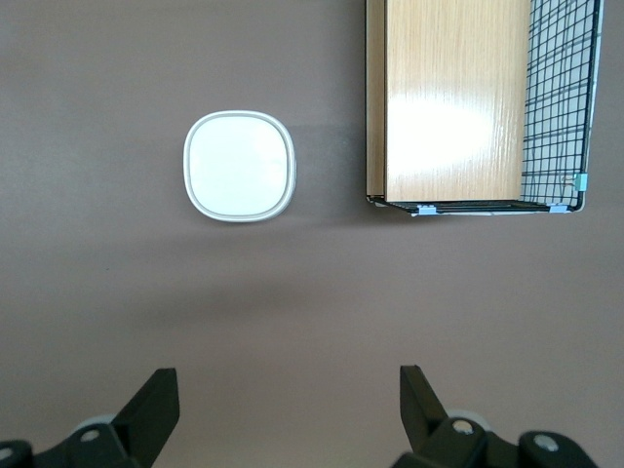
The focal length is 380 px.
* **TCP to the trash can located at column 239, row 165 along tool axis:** 30.0 cm
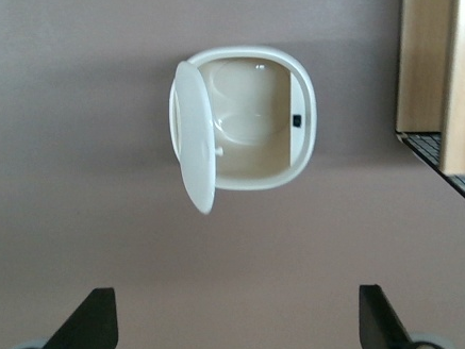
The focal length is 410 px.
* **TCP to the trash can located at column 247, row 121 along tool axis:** 35.4 cm
